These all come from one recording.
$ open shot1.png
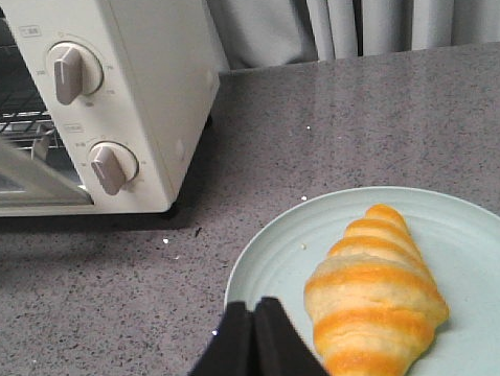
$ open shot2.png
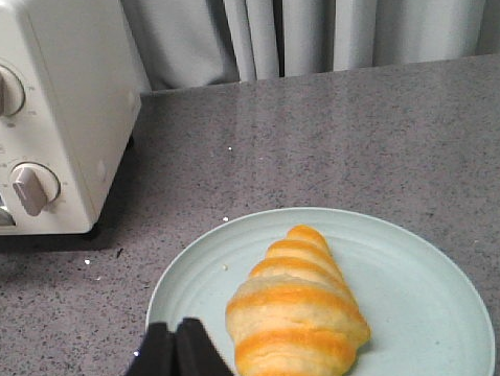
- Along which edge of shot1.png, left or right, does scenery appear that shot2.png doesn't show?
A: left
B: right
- A
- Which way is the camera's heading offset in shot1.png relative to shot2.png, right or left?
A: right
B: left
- B
